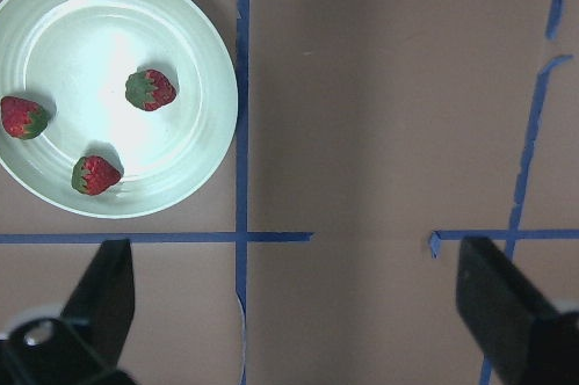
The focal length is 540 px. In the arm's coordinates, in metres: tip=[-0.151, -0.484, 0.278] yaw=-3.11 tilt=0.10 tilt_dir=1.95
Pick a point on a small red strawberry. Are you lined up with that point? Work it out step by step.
Small red strawberry: at (149, 91)
Where the gripper would land: (265, 62)
Error right in the picture ≈ -0.086 m
Error up in the picture ≈ -0.013 m
Picture right, in the arm's axes = (cos(yaw), sin(yaw)) = (cos(-3.11), sin(-3.11)) = (-1.000, -0.032)
Picture up, in the arm's axes = (-sin(yaw), cos(yaw)) = (0.032, -1.000)
Move = error right × picture right + error up × picture up = -0.086 × (-1.000, -0.032) + (-0.013) × (0.032, -1.000) = (0.086, 0.016) m
Goal = tip + move = (-0.151, -0.484) + (0.086, 0.016) = (-0.065, -0.468) m
Distance to move = √(0.086² + 0.016²) = 0.087 m
Lined up (within 0.02 m)? 0.087 ≥ 0.02, so no
